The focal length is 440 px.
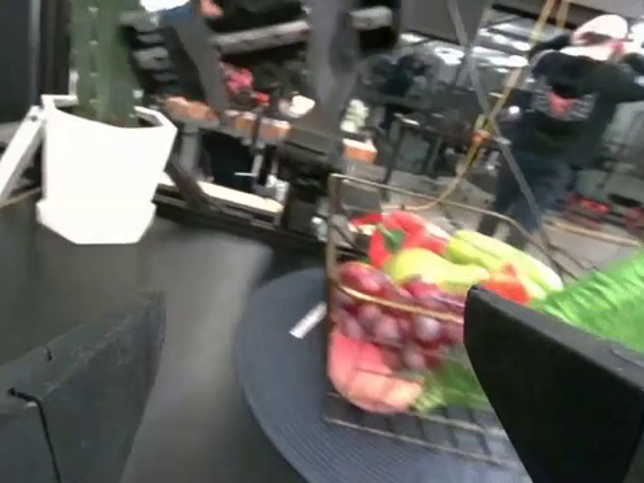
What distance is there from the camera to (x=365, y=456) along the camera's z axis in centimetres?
30.3

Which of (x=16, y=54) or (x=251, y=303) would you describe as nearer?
(x=251, y=303)

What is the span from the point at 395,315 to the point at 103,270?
0.30 metres

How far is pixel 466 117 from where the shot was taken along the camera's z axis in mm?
3446

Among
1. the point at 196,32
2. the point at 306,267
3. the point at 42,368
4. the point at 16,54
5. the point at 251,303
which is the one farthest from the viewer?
the point at 16,54

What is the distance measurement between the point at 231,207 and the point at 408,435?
1.348ft

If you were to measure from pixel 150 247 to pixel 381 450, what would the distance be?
33.1cm

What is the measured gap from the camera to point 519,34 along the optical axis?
3.46m

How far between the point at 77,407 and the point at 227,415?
25.5 cm

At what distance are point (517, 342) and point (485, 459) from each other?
292mm

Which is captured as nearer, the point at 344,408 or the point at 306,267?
the point at 344,408

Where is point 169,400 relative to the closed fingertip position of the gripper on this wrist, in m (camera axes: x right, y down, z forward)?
(-0.107, 0.094, 0.187)

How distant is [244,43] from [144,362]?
0.842ft

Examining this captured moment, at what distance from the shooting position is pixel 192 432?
27.8cm

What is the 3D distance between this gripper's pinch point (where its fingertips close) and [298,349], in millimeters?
294

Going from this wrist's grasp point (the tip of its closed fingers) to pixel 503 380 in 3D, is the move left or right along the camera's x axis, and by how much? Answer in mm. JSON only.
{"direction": "right", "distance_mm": 37}

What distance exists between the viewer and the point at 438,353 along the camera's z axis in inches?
11.07

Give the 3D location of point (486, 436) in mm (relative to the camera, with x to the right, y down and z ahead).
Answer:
(128, 153, 354)

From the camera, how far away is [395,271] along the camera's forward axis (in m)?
0.35

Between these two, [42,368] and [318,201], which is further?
[318,201]

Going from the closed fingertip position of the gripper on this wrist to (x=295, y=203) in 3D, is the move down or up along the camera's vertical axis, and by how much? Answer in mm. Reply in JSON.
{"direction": "up", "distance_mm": 70}

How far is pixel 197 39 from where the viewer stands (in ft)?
0.86

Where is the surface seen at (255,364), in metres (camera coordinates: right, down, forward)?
(-0.055, 0.101, 0.356)

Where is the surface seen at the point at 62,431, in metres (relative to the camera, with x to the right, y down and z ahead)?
(-0.038, 0.028, 0.061)

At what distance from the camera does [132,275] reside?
16.70 inches

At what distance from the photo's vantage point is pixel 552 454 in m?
0.08

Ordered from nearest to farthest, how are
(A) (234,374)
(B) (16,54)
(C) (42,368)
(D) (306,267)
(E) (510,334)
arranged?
(C) (42,368) → (E) (510,334) → (A) (234,374) → (D) (306,267) → (B) (16,54)
